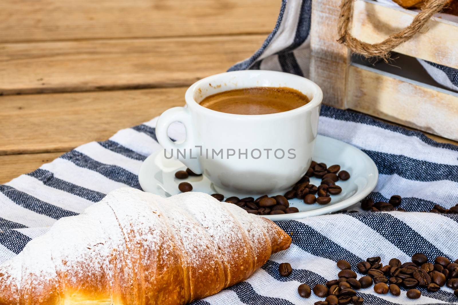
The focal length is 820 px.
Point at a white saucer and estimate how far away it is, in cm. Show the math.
Pixel: (325, 153)
Opposite edges: (138, 179), (376, 177)
Apparent span = √((376 − 138)² + (179 − 177)²) = 238 px
True span ≈ 15.0 cm
Distance = focal length × true span / apparent span = 820 × 15.0 / 238 = 51.7 cm
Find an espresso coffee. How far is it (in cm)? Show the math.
Pixel: (256, 100)
Opposite edges: (200, 102), (308, 99)
Apparent span = √((308 − 200)² + (102 − 99)²) = 108 px
True span ≈ 6.8 cm
Distance = focal length × true span / apparent span = 820 × 6.8 / 108 = 51.6 cm
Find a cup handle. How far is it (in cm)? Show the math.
Pixel: (183, 146)
Opposite edges: (167, 109), (196, 173)
Apparent span = √((196 − 167)² + (173 − 109)²) = 70 px
True span ≈ 4.3 cm
Distance = focal length × true span / apparent span = 820 × 4.3 / 70 = 50.4 cm
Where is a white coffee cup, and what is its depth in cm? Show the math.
Pixel: (245, 135)
Opposite edges: (157, 135), (316, 133)
Apparent span = √((316 − 157)² + (135 − 133)²) = 159 px
True span ≈ 9.5 cm
Distance = focal length × true span / apparent span = 820 × 9.5 / 159 = 49.0 cm
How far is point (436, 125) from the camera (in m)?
0.56
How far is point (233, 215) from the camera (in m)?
0.43
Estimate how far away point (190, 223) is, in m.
0.41
